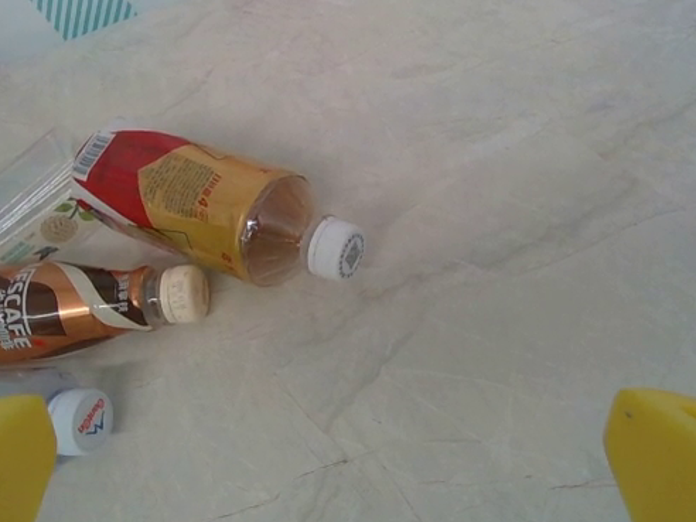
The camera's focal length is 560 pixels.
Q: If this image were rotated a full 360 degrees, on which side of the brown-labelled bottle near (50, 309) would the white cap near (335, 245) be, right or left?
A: right
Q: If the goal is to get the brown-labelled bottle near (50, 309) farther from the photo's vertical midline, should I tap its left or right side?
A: right
